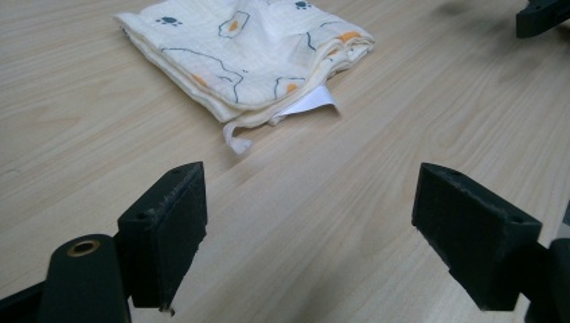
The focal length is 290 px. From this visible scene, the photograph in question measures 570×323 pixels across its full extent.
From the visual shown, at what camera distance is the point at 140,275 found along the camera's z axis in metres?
0.07

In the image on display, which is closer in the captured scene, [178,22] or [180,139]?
[180,139]

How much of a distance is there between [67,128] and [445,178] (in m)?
0.19

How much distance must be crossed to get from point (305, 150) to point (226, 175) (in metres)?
0.05

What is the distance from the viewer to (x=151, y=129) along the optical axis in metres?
0.17

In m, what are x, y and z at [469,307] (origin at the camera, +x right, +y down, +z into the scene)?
(0.080, 0.063, 0.126)

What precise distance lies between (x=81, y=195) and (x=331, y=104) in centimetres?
15.0

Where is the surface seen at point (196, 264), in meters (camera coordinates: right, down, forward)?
(-0.038, 0.045, 0.127)

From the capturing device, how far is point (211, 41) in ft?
0.69

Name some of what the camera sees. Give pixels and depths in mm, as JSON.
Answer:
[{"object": "white tag", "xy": [309, 102], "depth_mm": 183}, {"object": "cloth", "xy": [248, 50], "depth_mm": 197}]

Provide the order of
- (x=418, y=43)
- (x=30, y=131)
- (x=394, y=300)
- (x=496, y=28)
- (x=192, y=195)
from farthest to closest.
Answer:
(x=496, y=28), (x=418, y=43), (x=30, y=131), (x=394, y=300), (x=192, y=195)

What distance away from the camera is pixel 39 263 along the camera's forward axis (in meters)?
0.12

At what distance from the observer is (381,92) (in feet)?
0.70

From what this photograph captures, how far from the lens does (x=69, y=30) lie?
22.5cm

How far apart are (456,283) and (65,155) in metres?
0.20

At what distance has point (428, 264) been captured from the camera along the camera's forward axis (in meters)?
0.14

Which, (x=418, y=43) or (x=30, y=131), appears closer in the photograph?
(x=30, y=131)

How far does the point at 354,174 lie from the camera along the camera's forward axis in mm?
165
